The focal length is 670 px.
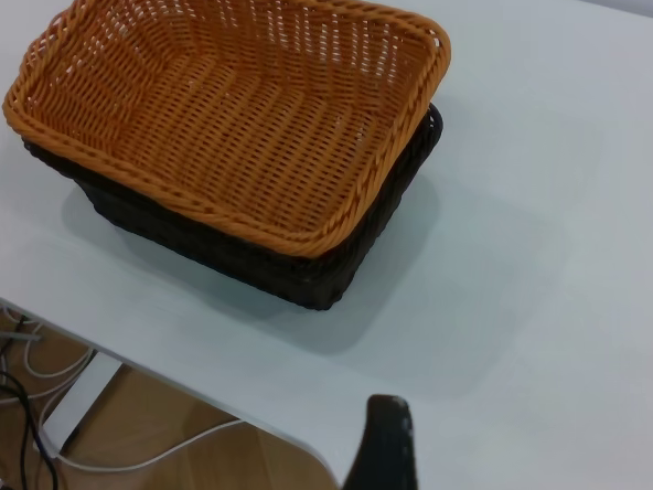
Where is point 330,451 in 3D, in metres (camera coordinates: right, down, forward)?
(0.003, 0.144, 0.465)

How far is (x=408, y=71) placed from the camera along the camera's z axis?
499 mm

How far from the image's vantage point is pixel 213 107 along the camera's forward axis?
586 mm

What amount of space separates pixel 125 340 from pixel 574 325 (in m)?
0.343

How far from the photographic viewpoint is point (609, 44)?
26.06 inches

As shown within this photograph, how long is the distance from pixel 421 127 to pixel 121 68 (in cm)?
27.5

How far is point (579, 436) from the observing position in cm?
46.0

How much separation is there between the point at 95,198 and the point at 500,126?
14.06 inches

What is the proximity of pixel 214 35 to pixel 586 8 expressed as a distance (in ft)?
1.238

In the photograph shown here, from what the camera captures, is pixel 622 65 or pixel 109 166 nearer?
pixel 109 166

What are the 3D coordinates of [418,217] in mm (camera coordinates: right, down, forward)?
(78, -23, 566)

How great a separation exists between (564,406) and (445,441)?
406mm

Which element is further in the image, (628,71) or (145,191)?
(628,71)

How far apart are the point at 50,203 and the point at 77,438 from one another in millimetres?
899

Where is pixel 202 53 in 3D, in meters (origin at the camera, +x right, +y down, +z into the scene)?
(-0.112, -0.173, 0.614)

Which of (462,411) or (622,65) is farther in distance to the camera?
(622,65)

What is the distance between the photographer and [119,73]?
22.89 inches

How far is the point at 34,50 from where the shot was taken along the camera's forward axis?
1.733 feet

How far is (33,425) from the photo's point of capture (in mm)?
1363

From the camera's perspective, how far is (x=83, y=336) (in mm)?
529

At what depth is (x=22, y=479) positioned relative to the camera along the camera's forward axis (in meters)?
1.314
